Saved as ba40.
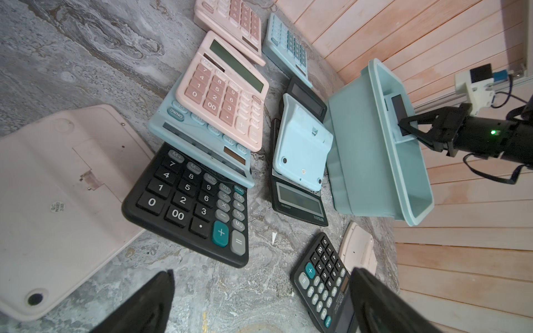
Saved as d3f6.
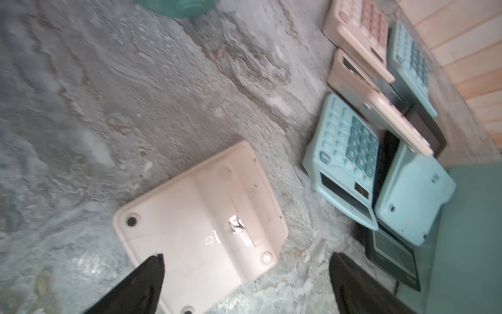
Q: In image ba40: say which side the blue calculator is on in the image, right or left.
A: left
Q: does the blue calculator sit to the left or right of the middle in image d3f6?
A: right
